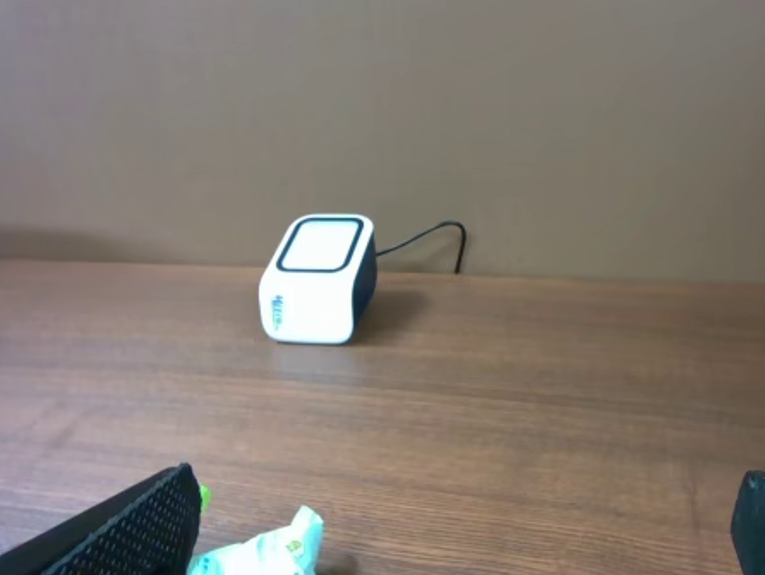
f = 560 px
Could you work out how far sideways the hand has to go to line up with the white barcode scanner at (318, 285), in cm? It's 13.4 cm left.
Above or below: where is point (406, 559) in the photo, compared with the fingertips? Point (406, 559) appears below the fingertips in the photo.
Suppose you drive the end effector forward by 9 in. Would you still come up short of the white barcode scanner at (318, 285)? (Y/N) Y
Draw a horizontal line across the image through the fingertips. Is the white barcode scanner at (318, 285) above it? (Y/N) Y.
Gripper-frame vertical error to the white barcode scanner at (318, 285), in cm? You'd move 12.8 cm down.
